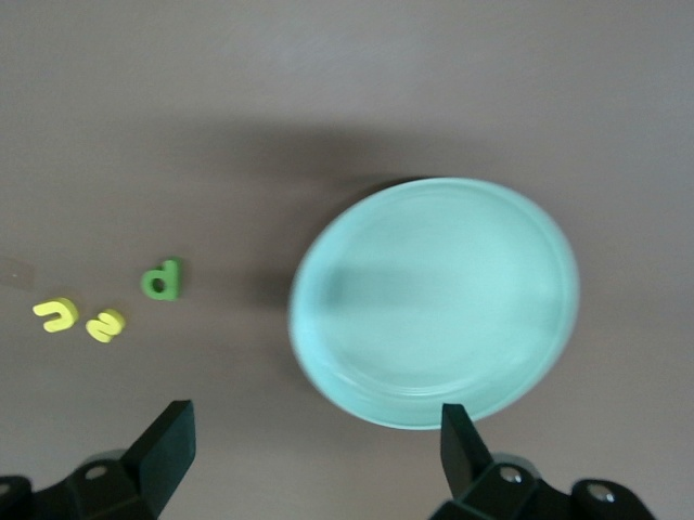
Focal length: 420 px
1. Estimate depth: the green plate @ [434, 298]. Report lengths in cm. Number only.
31
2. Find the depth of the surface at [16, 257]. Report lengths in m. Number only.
0.29
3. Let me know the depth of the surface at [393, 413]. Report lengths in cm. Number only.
33
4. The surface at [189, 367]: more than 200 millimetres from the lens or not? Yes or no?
Yes.
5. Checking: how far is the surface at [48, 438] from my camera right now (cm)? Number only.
35
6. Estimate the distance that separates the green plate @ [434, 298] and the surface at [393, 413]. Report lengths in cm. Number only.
10
